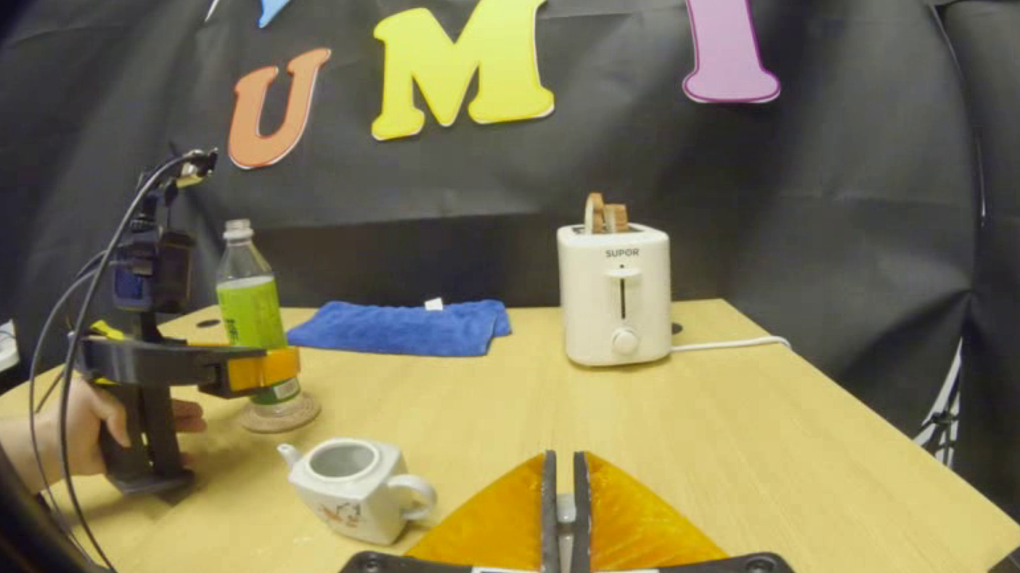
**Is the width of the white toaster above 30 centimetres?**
no

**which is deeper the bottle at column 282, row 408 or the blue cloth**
the blue cloth

